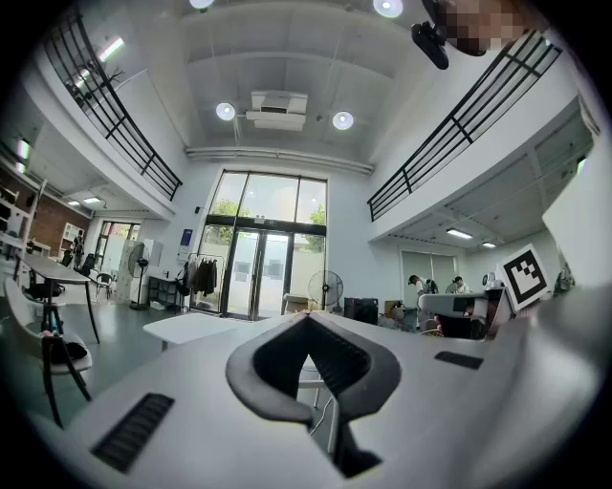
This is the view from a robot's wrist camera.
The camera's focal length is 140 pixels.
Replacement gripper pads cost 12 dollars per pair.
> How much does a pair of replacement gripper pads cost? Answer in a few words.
12 dollars
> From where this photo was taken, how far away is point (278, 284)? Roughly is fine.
3.6 m.
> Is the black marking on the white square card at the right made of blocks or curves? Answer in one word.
Blocks
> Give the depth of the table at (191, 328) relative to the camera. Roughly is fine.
0.7 m.
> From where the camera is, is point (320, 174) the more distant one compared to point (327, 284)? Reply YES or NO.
YES.
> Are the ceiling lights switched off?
No, the ceiling lights are on.
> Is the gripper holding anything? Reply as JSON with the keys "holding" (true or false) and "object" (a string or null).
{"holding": false, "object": null}
